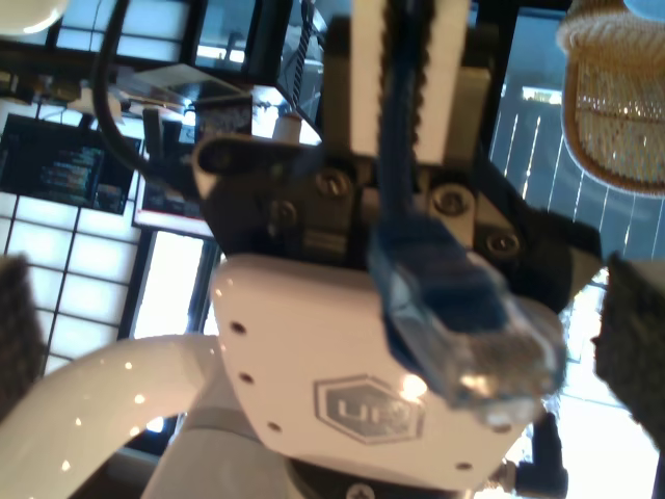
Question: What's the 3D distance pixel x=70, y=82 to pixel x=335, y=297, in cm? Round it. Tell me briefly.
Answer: Straight-line distance, pixel x=70, y=82 to pixel x=335, y=297: 238 cm.

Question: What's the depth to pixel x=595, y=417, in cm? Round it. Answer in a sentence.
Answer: The camera is separated from pixel x=595, y=417 by 261 cm.

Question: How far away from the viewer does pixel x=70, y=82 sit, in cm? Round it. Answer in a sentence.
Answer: Along the camera's viewing axis, pixel x=70, y=82 is 227 cm out.

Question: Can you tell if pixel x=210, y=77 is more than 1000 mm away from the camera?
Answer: yes

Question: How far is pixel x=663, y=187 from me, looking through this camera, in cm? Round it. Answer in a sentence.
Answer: Pixel x=663, y=187 has a depth from the camera of 214 cm.

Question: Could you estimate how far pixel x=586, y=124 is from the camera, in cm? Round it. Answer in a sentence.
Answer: The depth of pixel x=586, y=124 is 220 cm.

